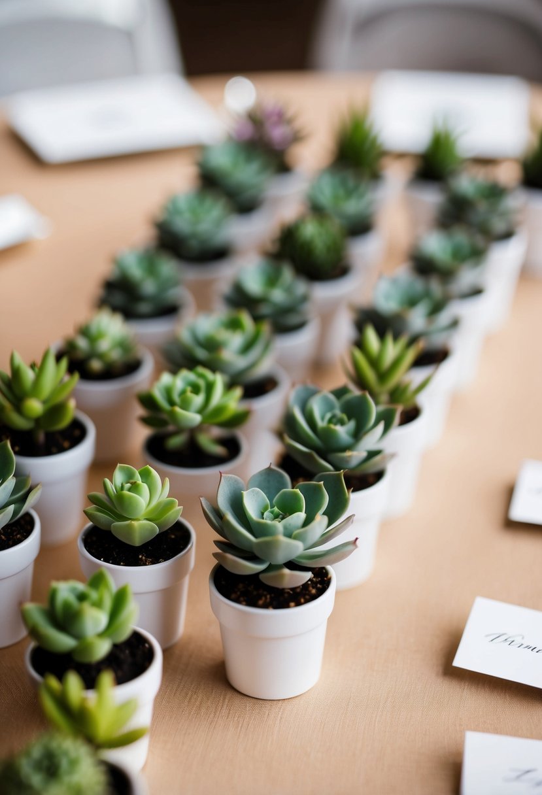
<question>Which is closest to the camera between the potted succulent @ (276, 576) and the white paper card on table @ (112, 118)?</question>
<answer>potted succulent</answer>
<question>how far away is the mini succulent plant @ (279, 525) from the camera in this shot
I need it in mm. Leave out the unit.</question>
<answer>613</answer>
<question>How far from the camera would you say the white ceramic pot @ (121, 695) is (mm)? Leave out the unit.</question>
<answer>580</answer>
<question>Give me the range from the camera to the point at (74, 661). I need it in mm. Leave out the unit.</question>
<answer>589</answer>
